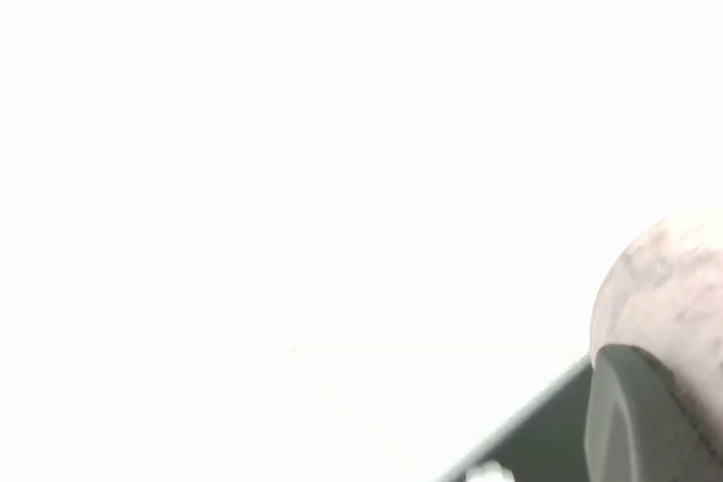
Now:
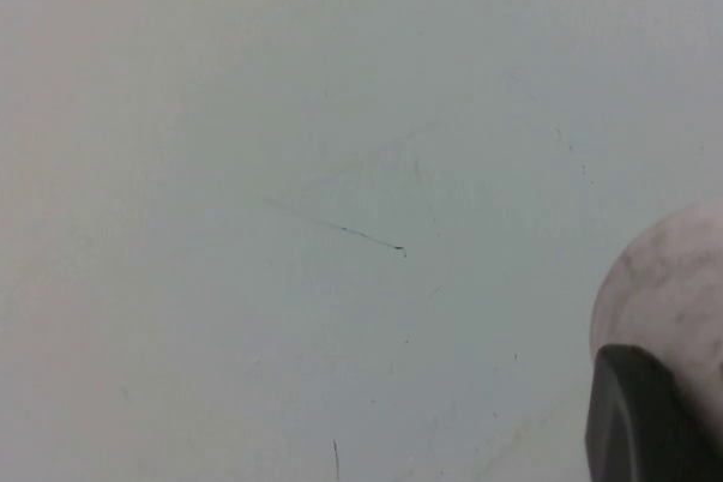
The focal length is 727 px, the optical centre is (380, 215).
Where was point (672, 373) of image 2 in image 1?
on the gripper
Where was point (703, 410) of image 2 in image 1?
on the gripper
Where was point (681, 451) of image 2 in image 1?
on the gripper
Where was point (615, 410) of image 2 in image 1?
on the gripper
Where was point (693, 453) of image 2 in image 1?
on the gripper
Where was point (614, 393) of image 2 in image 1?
on the gripper
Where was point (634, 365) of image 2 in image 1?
on the gripper
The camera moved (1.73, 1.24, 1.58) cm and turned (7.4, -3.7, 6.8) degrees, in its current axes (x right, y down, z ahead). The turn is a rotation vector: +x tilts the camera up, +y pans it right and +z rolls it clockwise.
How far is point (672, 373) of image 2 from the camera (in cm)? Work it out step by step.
In image 1: it moves with the camera, so can't triangulate
Depth by eye ≈ 10.0 cm
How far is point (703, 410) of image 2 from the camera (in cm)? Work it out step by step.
In image 1: it moves with the camera, so can't triangulate
Depth by eye ≈ 9.2 cm
